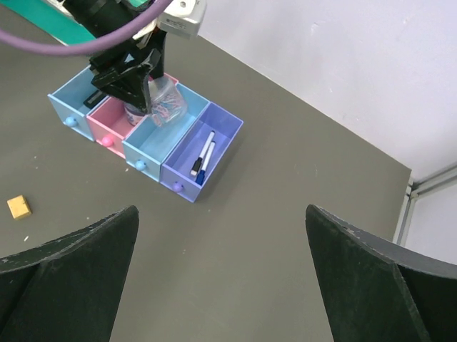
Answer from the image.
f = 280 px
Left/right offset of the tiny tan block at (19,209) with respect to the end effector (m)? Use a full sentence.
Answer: The arm's lateral step to align the jaws with the tiny tan block at (19,209) is 0.323 metres left.
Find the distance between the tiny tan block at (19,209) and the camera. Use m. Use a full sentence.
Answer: The depth of the tiny tan block at (19,209) is 0.433 metres.
